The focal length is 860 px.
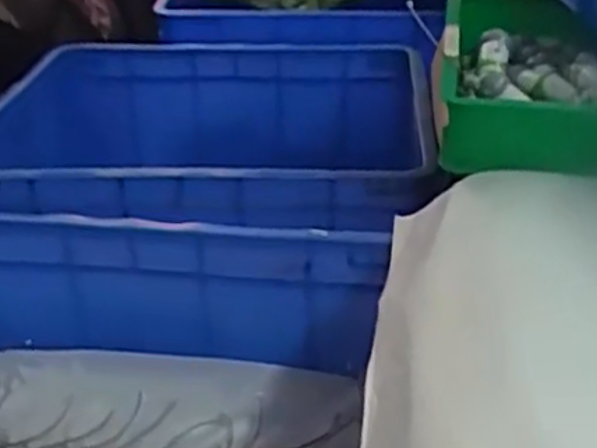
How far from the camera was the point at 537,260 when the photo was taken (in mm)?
663

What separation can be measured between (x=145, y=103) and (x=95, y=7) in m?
0.52

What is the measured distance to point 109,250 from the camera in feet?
2.80

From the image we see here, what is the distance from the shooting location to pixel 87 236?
0.85m

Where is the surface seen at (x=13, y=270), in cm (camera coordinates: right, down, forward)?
(-29.5, 4.8, 88.9)

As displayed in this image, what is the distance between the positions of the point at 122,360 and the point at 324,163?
0.32m

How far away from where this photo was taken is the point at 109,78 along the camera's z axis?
1.37m

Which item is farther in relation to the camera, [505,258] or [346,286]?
[346,286]

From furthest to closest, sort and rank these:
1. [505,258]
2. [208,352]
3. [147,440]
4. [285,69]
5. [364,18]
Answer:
[364,18], [285,69], [208,352], [147,440], [505,258]

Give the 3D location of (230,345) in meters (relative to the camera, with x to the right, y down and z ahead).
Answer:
(-0.070, 0.126, 0.894)

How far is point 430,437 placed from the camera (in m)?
0.52

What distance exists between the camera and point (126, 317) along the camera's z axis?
0.89 m

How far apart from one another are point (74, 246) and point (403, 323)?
0.36 m

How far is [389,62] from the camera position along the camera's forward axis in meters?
1.34

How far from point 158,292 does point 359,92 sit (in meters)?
0.63

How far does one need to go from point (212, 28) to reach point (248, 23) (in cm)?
14.1

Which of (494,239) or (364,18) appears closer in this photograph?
(494,239)

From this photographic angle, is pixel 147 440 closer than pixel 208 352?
Yes

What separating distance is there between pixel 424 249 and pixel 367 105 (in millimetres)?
663

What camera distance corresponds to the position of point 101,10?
5.938 feet

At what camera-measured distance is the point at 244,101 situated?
1.41 metres

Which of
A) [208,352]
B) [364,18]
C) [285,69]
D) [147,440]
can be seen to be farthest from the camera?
[364,18]

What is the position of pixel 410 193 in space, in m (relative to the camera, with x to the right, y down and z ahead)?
(0.127, -0.035, 0.973)
